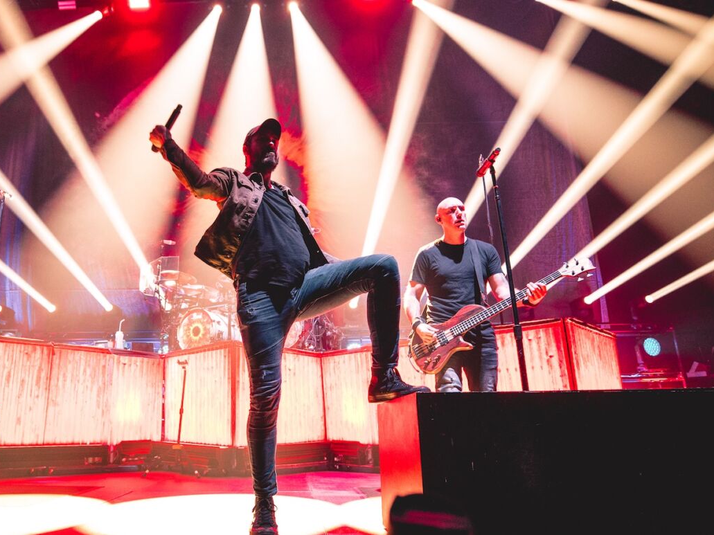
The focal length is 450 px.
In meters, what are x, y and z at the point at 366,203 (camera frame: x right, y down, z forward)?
(0.12, -1.46, 10.59)

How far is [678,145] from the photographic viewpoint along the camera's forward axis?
28.5 ft

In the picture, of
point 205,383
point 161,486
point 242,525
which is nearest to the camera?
point 242,525

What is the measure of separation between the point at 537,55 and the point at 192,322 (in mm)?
8868

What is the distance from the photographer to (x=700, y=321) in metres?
9.49

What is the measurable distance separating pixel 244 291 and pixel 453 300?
2082 mm

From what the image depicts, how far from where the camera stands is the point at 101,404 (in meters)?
5.34

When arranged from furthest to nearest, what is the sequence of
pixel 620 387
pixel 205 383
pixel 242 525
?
pixel 620 387, pixel 205 383, pixel 242 525

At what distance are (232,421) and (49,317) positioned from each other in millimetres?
6790

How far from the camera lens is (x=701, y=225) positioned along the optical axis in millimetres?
8847

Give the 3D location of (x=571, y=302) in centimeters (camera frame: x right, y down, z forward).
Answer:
(397, 68, 953)

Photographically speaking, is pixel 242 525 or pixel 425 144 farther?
pixel 425 144

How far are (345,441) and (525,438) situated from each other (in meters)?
4.40

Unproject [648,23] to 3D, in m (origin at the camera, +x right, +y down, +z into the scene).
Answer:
(4.78, -4.12, 8.64)

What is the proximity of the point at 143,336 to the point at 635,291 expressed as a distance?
10156 millimetres

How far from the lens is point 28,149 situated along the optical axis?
364 inches

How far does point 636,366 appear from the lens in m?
9.26

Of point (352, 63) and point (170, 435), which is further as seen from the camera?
point (352, 63)

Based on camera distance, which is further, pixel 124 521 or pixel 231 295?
pixel 231 295

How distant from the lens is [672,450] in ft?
4.93

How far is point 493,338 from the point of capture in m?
3.54

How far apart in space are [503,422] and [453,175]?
930cm

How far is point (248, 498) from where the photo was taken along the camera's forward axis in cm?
336
